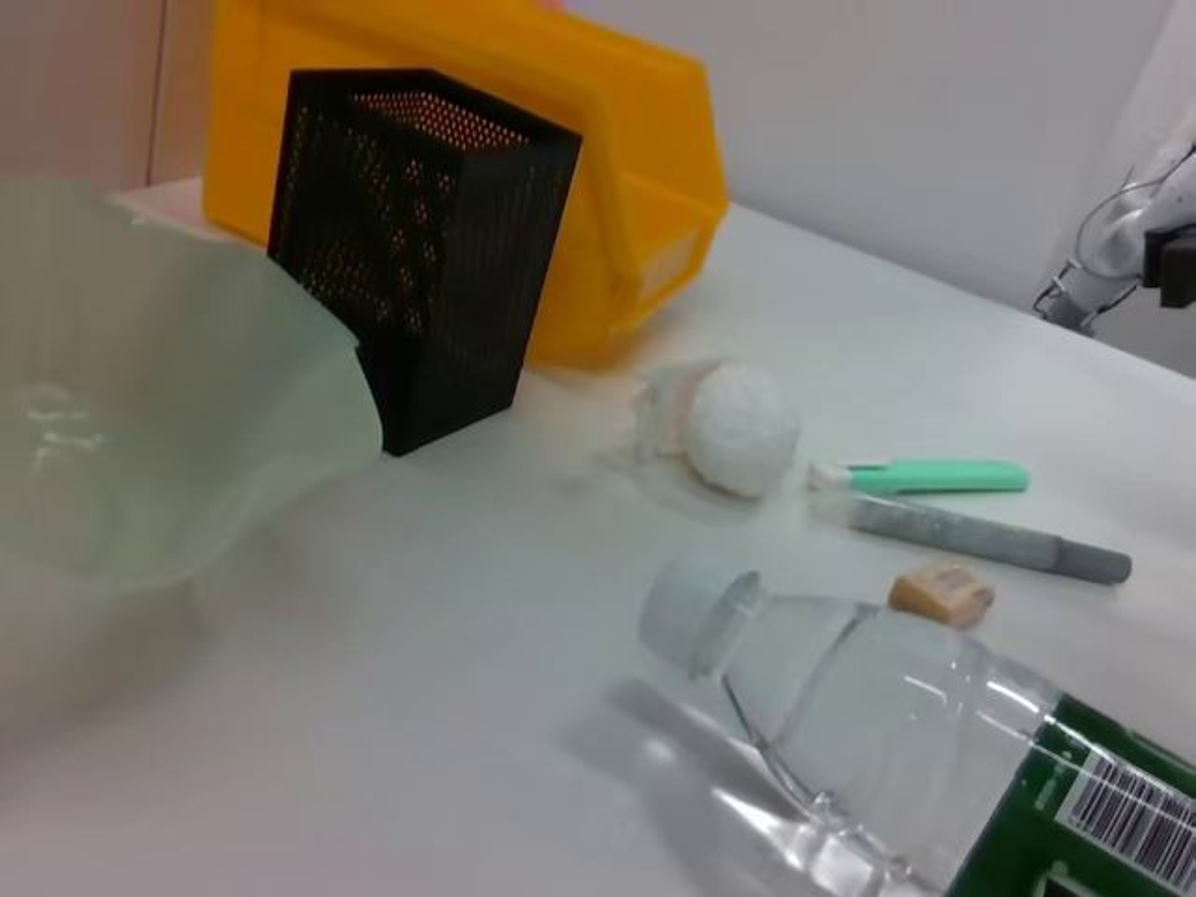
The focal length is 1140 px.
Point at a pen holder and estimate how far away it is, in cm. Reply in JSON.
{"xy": [421, 191], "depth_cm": 35.5}
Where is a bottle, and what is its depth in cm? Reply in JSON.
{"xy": [944, 770], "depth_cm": 24.6}
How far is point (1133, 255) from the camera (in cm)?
186.9
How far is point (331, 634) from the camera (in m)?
0.315
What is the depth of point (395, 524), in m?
0.367
